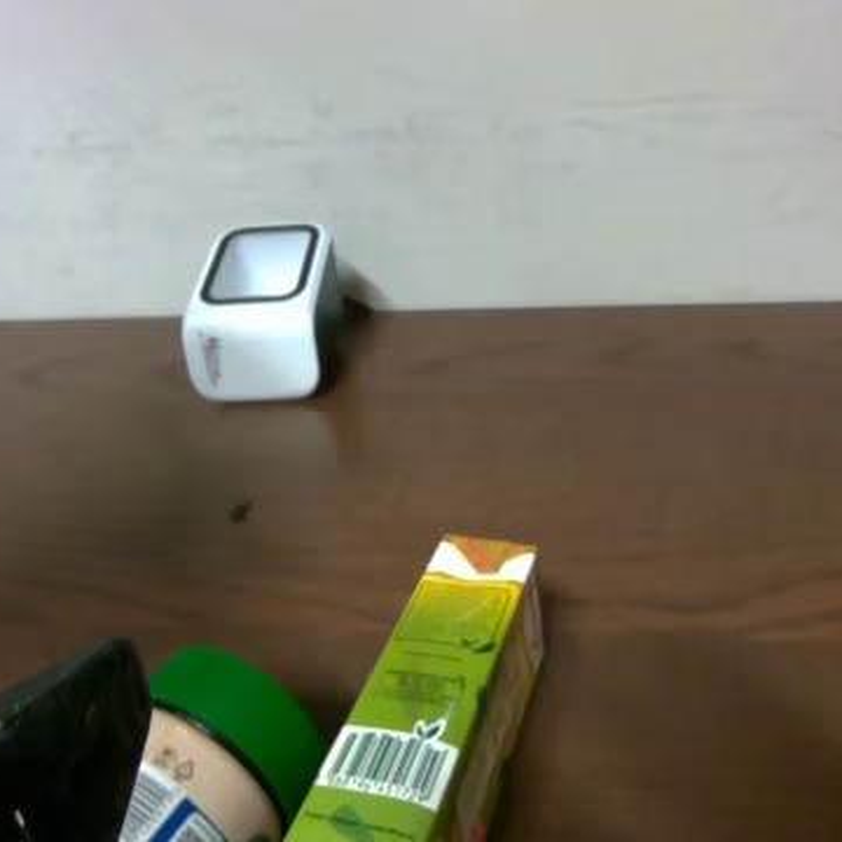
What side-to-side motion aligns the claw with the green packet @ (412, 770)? Left by 2.8 cm.
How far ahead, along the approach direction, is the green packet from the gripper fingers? 7.3 cm.
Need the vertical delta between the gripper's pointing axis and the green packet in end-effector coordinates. Down by 9.9 cm.
